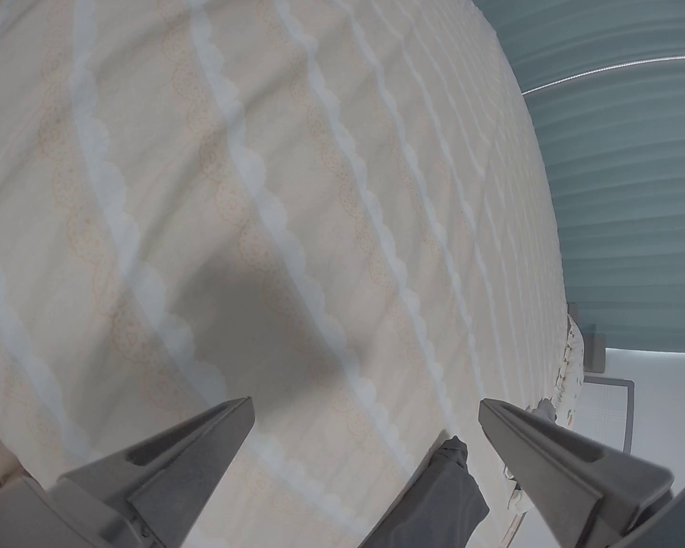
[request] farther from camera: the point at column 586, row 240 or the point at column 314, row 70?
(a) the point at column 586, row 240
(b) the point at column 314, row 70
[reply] a
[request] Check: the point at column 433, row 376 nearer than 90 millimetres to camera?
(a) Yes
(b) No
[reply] b
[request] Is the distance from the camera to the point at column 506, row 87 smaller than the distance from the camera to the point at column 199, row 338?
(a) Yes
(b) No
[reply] b
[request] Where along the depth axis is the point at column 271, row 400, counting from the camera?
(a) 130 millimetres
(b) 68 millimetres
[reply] a
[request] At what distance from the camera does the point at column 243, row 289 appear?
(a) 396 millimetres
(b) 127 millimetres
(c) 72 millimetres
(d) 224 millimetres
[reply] b
